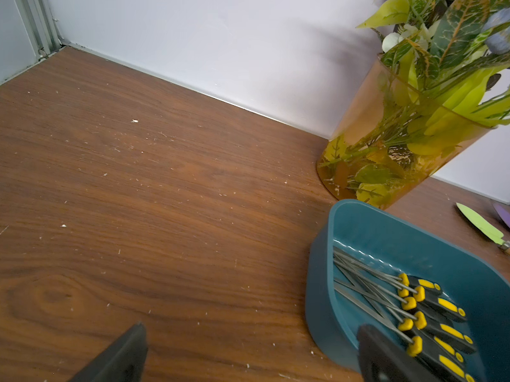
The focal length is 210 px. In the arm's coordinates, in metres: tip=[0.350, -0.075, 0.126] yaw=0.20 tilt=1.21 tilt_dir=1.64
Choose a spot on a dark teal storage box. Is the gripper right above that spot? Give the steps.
Dark teal storage box: at (394, 247)
Where the gripper would land: (206, 365)
Gap right in the image: about 0.224 m
Gap up in the image: about 0.122 m
Image right, in the arm's axes = (cos(yaw), sin(yaw)) = (cos(0.20), sin(0.20)) = (0.980, 0.199)
Image up, in the arm's axes = (-sin(yaw), cos(yaw)) = (-0.199, 0.980)
Move = gap right * image right + gap up * image up = 0.224 * (0.980, 0.199) + 0.122 * (-0.199, 0.980) = (0.195, 0.164) m
Target = tip + move = (0.350, -0.075) + (0.195, 0.164) = (0.545, 0.089) m
Length of the move = sqrt(0.195^2 + 0.164^2) = 0.255 m
Lined up (within 0.02 m)? 0.255 >= 0.02, so no
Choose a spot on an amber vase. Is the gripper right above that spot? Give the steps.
Amber vase: at (398, 135)
Where the gripper would land: (206, 365)
Gap right in the image: about 0.200 m
Gap up in the image: about 0.224 m
Image right, in the arm's axes = (cos(yaw), sin(yaw)) = (cos(0.20), sin(0.20)) = (0.980, 0.199)
Image up, in the arm's axes = (-sin(yaw), cos(yaw)) = (-0.199, 0.980)
Move = gap right * image right + gap up * image up = 0.200 * (0.980, 0.199) + 0.224 * (-0.199, 0.980) = (0.151, 0.259) m
Target = tip + move = (0.350, -0.075) + (0.151, 0.259) = (0.501, 0.184) m
Length of the move = sqrt(0.151^2 + 0.259^2) = 0.300 m
Lined up (within 0.02 m)? 0.300 >= 0.02, so no
